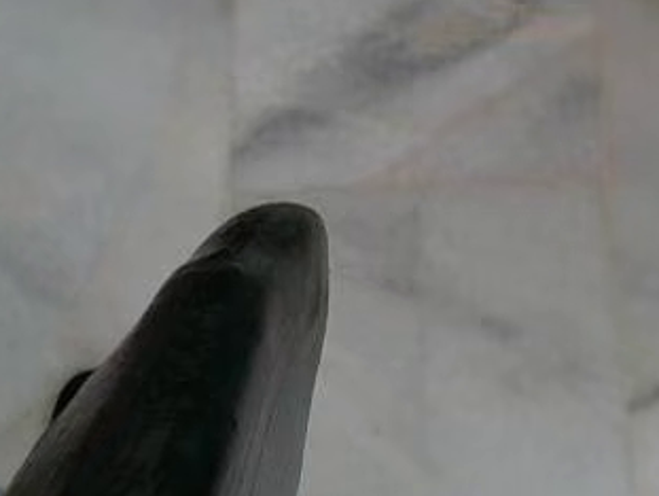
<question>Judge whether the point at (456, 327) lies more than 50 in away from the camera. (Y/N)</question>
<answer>N.</answer>
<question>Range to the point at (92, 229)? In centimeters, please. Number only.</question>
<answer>75.0</answer>
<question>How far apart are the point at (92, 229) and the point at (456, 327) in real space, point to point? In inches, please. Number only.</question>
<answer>12.5</answer>
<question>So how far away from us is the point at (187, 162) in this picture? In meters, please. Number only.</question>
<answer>0.751</answer>
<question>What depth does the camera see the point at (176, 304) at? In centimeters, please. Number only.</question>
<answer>7.2</answer>
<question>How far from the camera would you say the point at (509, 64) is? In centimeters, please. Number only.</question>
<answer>73.2</answer>
